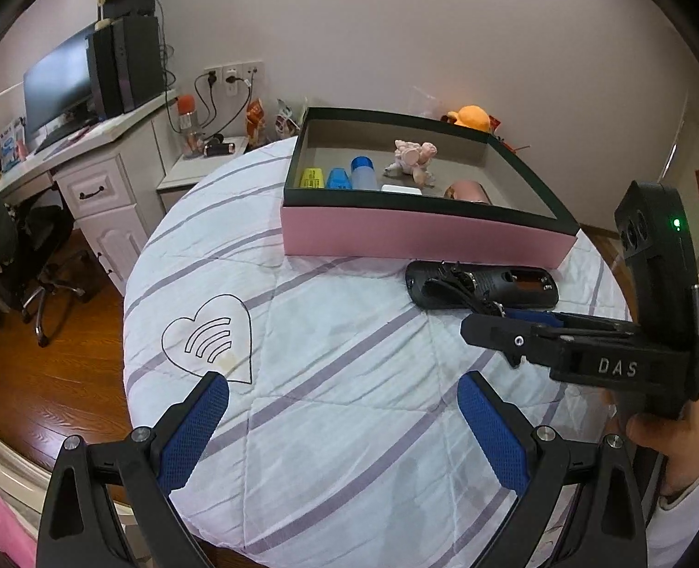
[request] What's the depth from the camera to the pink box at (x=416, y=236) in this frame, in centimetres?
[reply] 21.6
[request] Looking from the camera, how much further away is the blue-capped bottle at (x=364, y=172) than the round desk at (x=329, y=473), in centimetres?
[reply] 15.1
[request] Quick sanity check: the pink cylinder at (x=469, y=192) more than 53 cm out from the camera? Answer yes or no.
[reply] No.
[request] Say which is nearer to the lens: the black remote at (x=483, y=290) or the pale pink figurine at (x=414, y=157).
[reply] black remote
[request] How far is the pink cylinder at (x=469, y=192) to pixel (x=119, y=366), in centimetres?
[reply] 120.1
